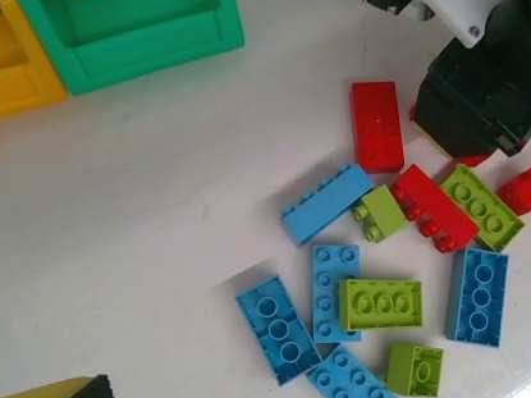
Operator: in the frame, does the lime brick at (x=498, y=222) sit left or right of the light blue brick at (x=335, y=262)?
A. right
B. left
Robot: A.
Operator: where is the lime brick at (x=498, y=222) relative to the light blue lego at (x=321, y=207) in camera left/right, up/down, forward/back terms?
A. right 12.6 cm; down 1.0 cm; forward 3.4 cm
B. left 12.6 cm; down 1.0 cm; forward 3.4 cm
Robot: A.
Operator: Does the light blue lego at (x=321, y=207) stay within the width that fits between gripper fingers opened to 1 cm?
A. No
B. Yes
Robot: A.
